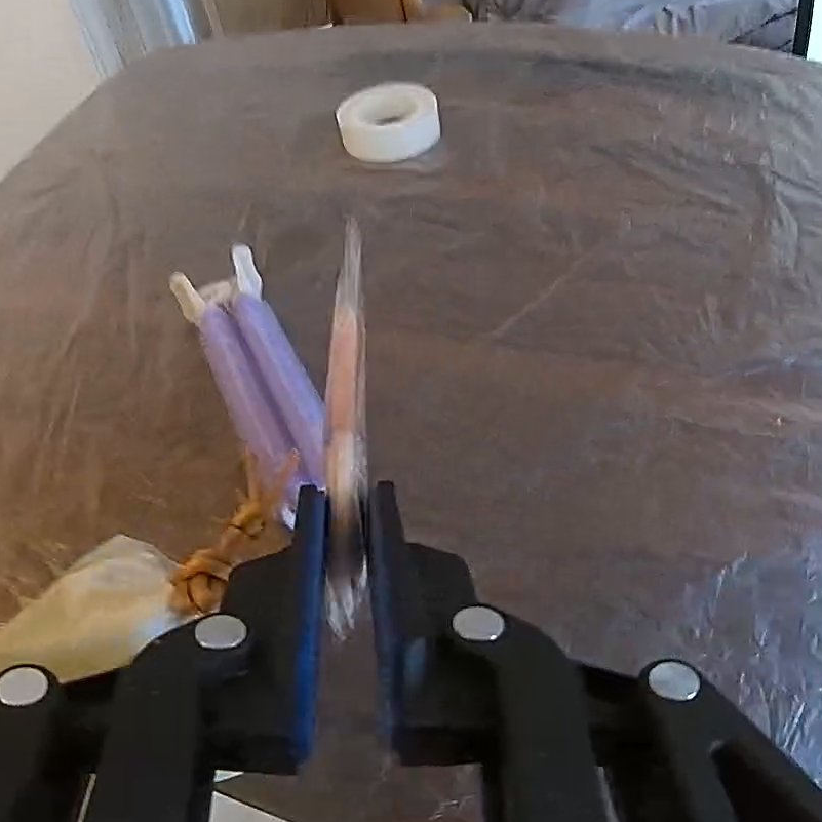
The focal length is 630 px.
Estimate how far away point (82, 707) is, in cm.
6.2
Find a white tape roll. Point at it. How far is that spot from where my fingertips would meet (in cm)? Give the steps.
Where the fingertips would meet: pixel (351, 534), depth ~ 12.9 cm
White tape roll: pixel (389, 122), depth ~ 31.0 cm
Forward = object depth - fingertip depth = 31.0 - 12.9 = 18.1 cm
Right of the fingertips ~ 2.1 cm
Down from the fingertips ~ -15.9 cm
Straight-line distance = sqrt(forward**2 + right**2 + down**2) = sqrt(18.1**2 + 2.1**2 + (-15.9)**2) = 24.2 cm
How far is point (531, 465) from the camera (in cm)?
18.3
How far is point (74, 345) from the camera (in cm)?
26.0
